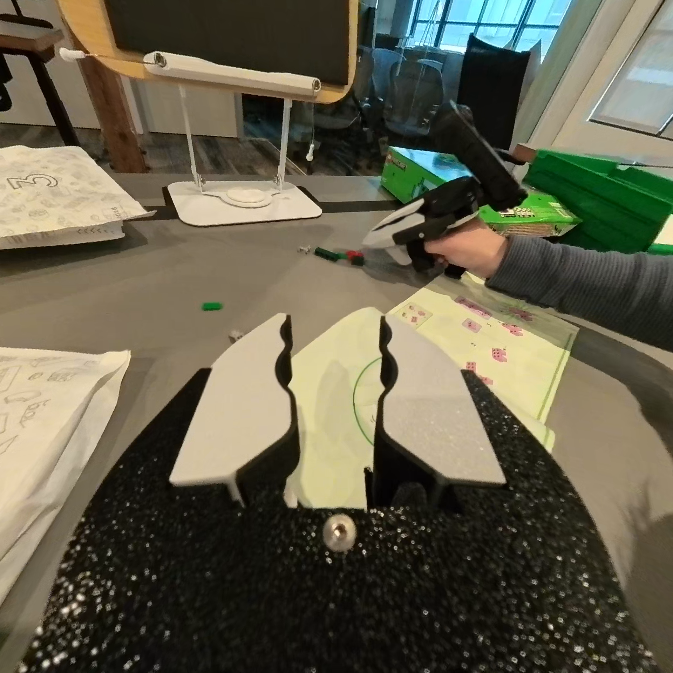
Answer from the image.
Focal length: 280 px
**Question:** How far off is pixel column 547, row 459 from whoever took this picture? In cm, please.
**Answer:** 6.6 cm.

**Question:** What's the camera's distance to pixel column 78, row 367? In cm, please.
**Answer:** 19.8 cm.

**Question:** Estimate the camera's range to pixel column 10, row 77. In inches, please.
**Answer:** 42.2 in.

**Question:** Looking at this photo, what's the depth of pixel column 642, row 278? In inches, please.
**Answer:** 10.6 in.

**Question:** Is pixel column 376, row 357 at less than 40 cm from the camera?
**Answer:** Yes.

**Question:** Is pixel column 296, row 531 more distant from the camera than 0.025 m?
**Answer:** Yes.

